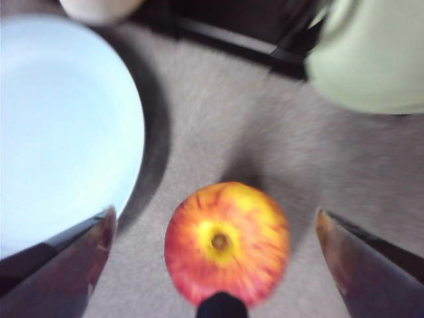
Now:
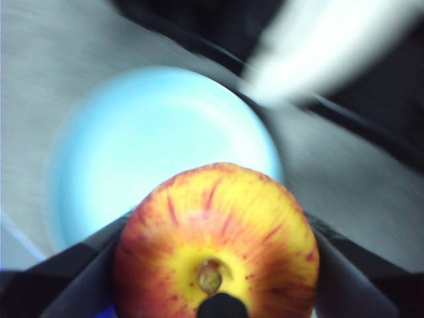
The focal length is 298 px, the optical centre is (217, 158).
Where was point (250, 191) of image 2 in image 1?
moved
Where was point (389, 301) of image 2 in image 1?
on the gripper
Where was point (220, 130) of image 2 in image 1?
[84, 77]
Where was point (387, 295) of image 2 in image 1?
on the gripper
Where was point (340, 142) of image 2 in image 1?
[211, 66]
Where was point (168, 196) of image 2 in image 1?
moved
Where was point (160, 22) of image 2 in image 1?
out of view
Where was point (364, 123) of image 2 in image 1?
[225, 38]
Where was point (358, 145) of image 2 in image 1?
[228, 66]
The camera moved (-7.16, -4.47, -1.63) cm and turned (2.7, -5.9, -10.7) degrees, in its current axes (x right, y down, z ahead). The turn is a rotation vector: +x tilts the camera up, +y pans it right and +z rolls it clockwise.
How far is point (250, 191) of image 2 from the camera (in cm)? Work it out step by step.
Same point in image 1: it moved, so can't triangulate
Depth by eye ≈ 9.0 cm
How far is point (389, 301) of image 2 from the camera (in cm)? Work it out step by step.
Same point in image 1: it moves with the camera, so can't triangulate
Depth by eye ≈ 7.1 cm
